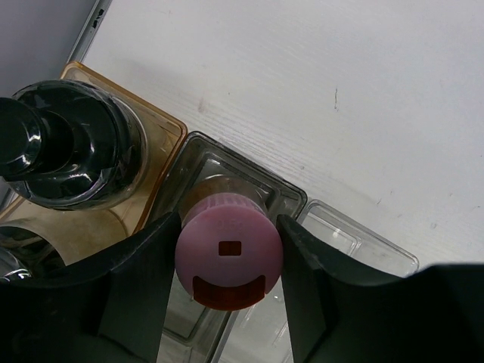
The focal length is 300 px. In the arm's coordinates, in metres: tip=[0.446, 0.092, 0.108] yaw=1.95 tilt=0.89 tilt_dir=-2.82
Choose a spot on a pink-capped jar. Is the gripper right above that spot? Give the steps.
Pink-capped jar: at (228, 249)
Going straight down, the gripper lands at: (228, 220)
Error right in the picture ≈ -0.001 m
Error up in the picture ≈ -0.007 m
Picture right, in the arm's axes = (cos(yaw), sin(yaw)) = (cos(1.95), sin(1.95)) = (-0.370, 0.929)
Picture up, in the arm's axes = (-sin(yaw), cos(yaw)) = (-0.929, -0.370)
Move = error right × picture right + error up × picture up = -0.001 × (-0.370, 0.929) + (-0.007) × (-0.929, -0.370) = (0.007, 0.002) m
Goal = tip + move = (0.446, 0.092) + (0.007, 0.002) = (0.453, 0.094) m
Length of the move = √(0.007² + 0.002²) = 0.007 m
Lined up (within 0.02 m)? 0.007 < 0.02, so yes
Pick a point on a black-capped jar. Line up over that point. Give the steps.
Black-capped jar: at (72, 144)
Going straight down, the gripper lands at: (228, 220)
Error right in the picture ≈ -0.058 m
Error up in the picture ≈ 0.032 m
Picture right, in the arm's axes = (cos(yaw), sin(yaw)) = (cos(1.95), sin(1.95)) = (-0.370, 0.929)
Picture up, in the arm's axes = (-sin(yaw), cos(yaw)) = (-0.929, -0.370)
Move = error right × picture right + error up × picture up = -0.058 × (-0.370, 0.929) + 0.032 × (-0.929, -0.370) = (-0.008, -0.066) m
Goal = tip + move = (0.446, 0.092) + (-0.008, -0.066) = (0.438, 0.026) m
Length of the move = √((-0.008)² + (-0.066)²) = 0.066 m
Lined up to begin with (within 0.02 m)? 0.066 ≥ 0.02, so no
